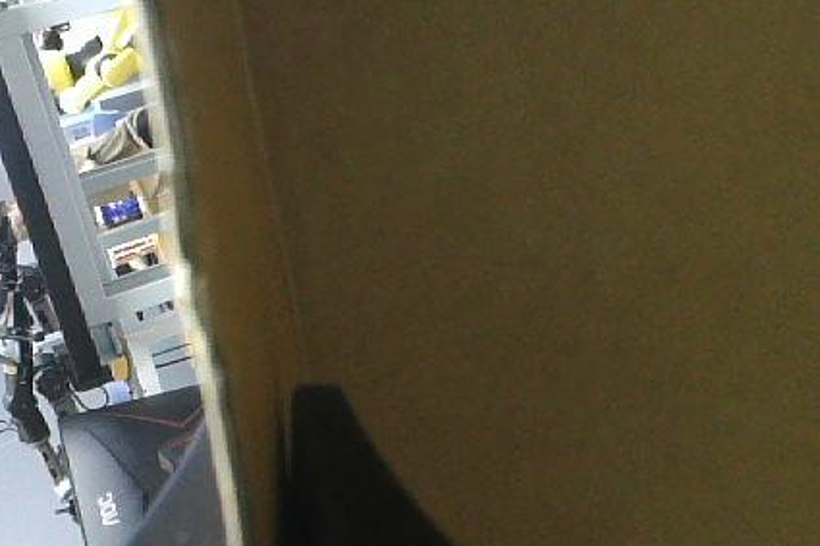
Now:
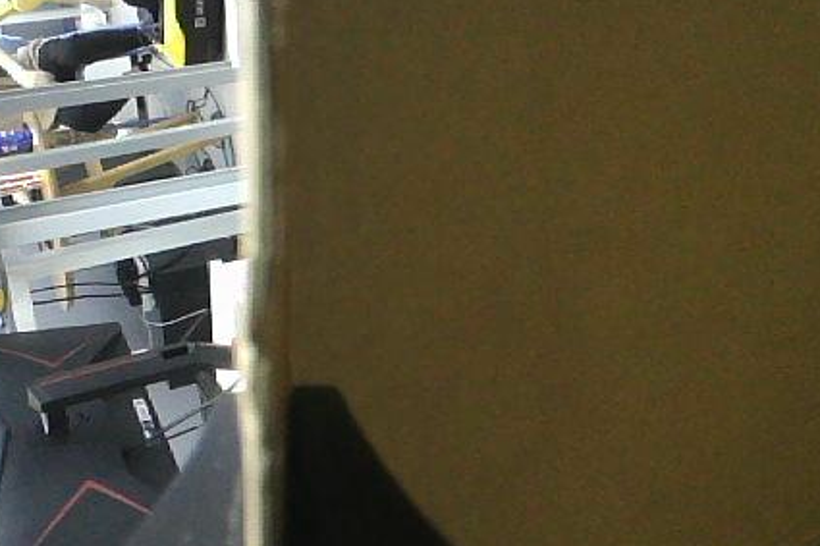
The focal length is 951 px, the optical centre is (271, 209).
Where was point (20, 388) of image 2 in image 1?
[151, 452]
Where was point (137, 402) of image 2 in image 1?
hidden
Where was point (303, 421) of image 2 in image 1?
on the gripper
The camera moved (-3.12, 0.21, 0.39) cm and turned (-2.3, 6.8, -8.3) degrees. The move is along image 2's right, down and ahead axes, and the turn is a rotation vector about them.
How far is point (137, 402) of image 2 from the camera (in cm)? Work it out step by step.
In image 1: hidden, so can't triangulate
Depth by eye ≈ 185.1 cm
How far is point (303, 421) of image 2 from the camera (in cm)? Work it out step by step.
In image 1: it moves with the camera, so can't triangulate
Depth by eye ≈ 10.5 cm
